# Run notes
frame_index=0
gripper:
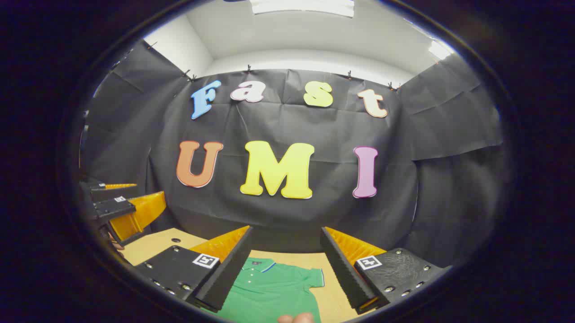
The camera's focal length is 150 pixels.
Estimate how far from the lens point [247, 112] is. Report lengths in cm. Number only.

78.0

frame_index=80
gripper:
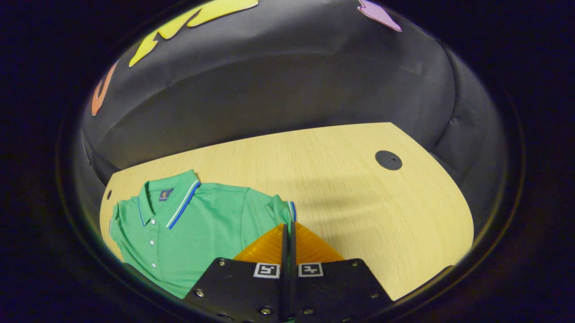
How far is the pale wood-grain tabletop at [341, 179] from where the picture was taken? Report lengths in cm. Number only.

19.0

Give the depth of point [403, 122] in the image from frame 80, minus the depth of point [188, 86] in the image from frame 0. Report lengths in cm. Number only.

-51.3

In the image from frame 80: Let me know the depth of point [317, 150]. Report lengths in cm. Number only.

24.5

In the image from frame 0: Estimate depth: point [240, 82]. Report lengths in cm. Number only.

86.2

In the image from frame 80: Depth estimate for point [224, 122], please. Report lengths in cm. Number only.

27.1

